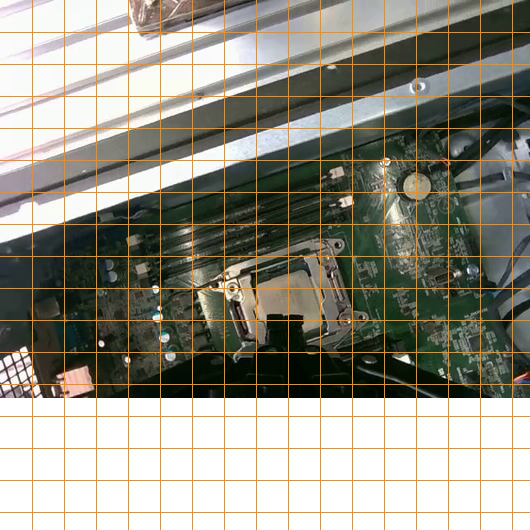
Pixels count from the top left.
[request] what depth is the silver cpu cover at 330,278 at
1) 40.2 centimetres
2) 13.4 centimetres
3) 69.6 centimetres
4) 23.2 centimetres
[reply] 4
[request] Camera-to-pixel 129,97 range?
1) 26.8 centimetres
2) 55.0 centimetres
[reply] 1
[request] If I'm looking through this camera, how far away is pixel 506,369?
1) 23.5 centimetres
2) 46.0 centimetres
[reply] 1
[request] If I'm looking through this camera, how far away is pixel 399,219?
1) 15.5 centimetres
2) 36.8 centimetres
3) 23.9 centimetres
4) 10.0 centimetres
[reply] 3
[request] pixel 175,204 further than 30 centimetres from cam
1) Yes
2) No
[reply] 2
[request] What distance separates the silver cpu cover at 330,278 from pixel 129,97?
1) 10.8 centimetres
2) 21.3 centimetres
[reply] 2
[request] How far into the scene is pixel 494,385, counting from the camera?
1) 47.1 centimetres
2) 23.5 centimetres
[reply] 2
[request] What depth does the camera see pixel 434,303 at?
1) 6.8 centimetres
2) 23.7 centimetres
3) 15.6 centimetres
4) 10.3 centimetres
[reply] 2
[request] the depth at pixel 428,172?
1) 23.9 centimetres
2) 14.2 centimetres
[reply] 1
